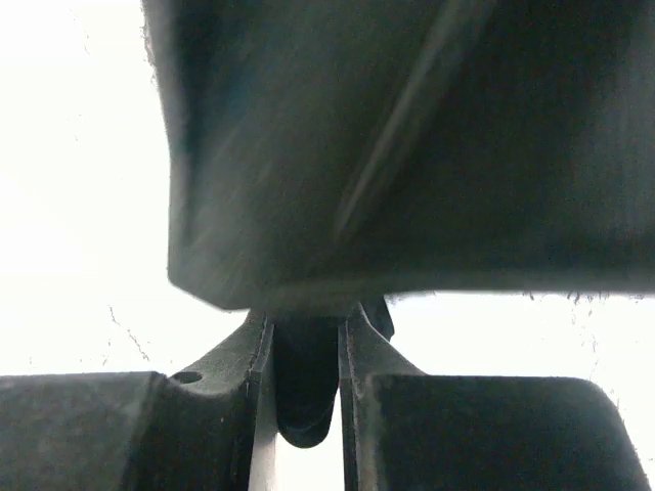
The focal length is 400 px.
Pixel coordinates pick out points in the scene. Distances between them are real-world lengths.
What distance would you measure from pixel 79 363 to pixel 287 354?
12.2cm

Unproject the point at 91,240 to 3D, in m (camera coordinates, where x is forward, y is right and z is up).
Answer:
(0.153, -0.091, 0.003)

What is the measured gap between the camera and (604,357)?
0.173 m

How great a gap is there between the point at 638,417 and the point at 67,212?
258 millimetres

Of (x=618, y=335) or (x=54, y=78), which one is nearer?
(x=54, y=78)

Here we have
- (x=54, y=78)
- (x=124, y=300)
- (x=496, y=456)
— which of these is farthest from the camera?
(x=124, y=300)

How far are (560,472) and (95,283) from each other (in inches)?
6.61

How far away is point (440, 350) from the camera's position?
0.555 feet

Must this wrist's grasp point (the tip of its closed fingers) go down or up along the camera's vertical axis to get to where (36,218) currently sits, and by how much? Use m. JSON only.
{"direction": "up", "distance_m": 0.031}

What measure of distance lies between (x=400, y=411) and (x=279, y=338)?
71mm

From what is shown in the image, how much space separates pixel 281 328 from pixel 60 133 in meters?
0.110

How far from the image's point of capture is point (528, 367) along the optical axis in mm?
173

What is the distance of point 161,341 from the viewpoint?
6.46 inches

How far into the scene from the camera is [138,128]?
0.143 m

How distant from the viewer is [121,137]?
0.143 metres

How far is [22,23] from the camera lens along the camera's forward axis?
0.133m

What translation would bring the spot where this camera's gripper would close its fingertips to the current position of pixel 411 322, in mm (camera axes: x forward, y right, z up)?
(16, 40, -11)

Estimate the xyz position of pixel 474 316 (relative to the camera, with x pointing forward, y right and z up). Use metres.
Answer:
(0.166, 0.059, -0.028)

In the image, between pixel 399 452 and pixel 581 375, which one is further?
pixel 581 375

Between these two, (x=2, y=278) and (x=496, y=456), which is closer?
(x=496, y=456)

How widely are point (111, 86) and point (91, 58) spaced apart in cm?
1.0

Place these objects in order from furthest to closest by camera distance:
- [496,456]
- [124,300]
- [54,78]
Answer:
[124,300]
[54,78]
[496,456]

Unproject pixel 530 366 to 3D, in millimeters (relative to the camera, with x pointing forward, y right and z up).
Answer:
(172, 87, -52)

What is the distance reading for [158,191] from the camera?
0.488 feet

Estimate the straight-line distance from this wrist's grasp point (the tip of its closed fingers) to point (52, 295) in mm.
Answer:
104

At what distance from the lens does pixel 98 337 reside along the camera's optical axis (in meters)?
0.163

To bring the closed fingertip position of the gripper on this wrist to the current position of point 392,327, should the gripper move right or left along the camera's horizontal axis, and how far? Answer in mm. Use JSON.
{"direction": "right", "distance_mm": 31}
